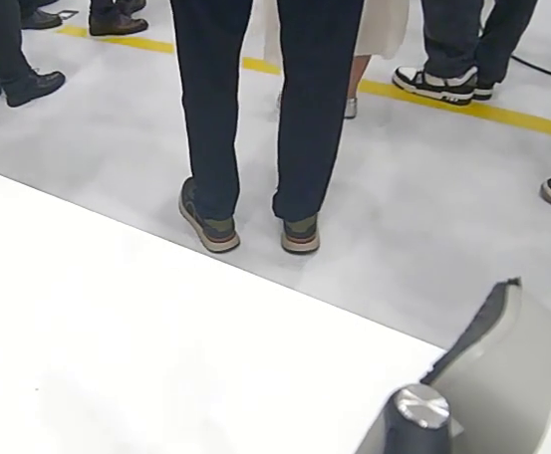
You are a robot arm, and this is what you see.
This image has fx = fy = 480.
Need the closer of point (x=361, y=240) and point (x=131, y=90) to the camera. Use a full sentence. Looking at point (x=361, y=240) and point (x=131, y=90), the camera sits closer to point (x=361, y=240).
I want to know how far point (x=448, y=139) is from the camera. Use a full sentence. Point (x=448, y=139) lies at roughly 1.66 metres from the camera.
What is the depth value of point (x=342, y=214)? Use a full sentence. The image puts point (x=342, y=214) at a depth of 1.38 metres.
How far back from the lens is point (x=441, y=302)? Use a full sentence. The image puts point (x=441, y=302) at a depth of 1.18 metres.
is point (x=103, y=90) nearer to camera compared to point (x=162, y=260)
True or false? False.
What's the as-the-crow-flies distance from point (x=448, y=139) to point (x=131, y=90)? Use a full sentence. The direct distance between point (x=448, y=139) and point (x=131, y=90) works out to 1.13 metres.
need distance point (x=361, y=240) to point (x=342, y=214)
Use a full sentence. distance from point (x=361, y=240) to point (x=342, y=214) is roughly 0.11 metres
